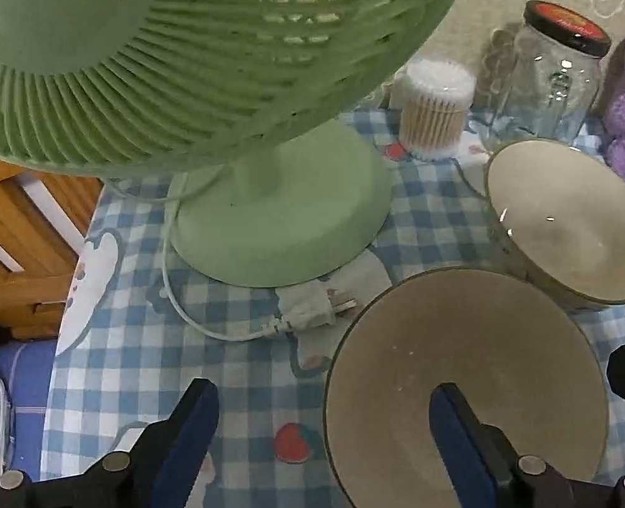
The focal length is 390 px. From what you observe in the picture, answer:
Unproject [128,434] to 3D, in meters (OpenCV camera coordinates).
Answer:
(-0.112, 0.105, 0.194)

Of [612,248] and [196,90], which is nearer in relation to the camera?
[196,90]

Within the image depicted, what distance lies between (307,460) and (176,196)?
0.645 ft

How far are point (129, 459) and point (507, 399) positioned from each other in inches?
6.77

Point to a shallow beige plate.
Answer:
(462, 387)

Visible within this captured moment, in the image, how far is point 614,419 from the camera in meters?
0.175

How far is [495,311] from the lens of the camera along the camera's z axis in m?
0.164

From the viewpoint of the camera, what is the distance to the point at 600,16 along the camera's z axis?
9.44 inches

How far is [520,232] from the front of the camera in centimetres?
22.2

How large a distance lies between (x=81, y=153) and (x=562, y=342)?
207 mm

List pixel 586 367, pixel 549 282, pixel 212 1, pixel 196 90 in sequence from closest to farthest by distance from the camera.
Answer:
pixel 212 1 → pixel 196 90 → pixel 586 367 → pixel 549 282

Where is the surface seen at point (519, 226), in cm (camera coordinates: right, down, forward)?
(13.2, -2.0, 22.3)

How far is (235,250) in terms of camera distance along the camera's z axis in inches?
9.81

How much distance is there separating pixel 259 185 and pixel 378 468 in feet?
0.628

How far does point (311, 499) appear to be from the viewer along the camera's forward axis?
17.3 centimetres

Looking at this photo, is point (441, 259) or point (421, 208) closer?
point (441, 259)

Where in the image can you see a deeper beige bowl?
(571, 222)

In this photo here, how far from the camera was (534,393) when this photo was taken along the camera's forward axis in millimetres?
157

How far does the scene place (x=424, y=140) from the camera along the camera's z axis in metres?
0.296
